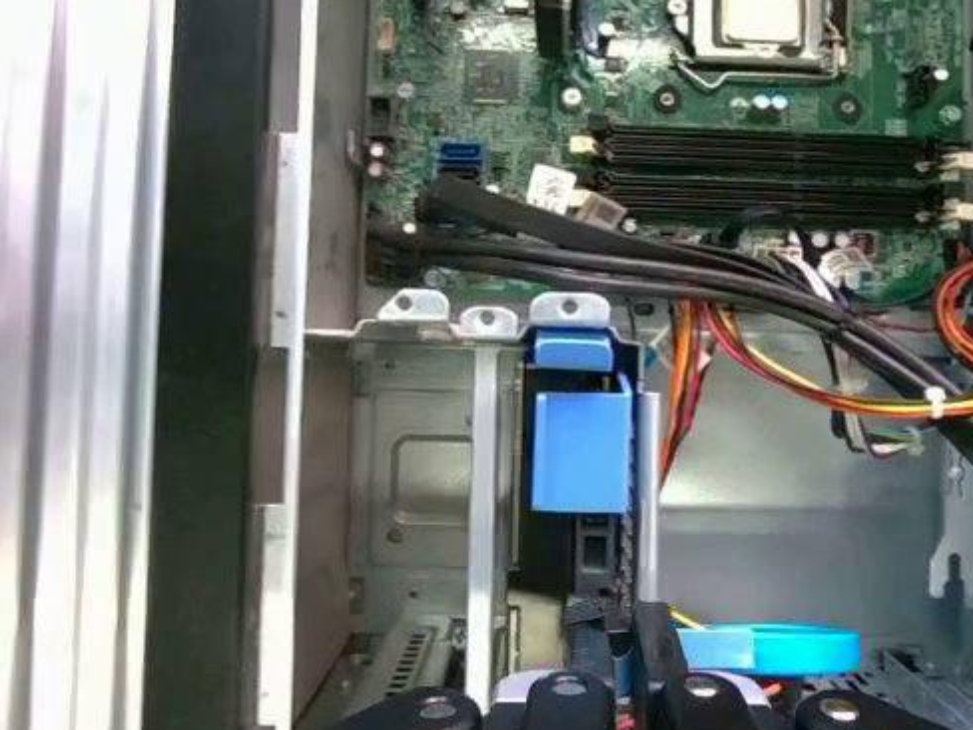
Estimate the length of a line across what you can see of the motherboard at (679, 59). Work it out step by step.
Physical size ≈ 24.2 cm
Opposite edges: (374, 52), (962, 66)
Apparent size = √((962 − 374)² + (66 − 52)²) = 588 px
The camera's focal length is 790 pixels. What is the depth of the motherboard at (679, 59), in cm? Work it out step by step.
Distance = focal length × physical size / apparent size = 790 × 24.2 / 588 = 32.5 cm
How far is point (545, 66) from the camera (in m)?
0.319
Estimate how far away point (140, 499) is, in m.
0.321
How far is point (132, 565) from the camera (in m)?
0.319
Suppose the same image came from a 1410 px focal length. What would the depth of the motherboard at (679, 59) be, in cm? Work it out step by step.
Distance = focal length × physical size / apparent size = 1410 × 24.2 / 588 = 58.0 cm
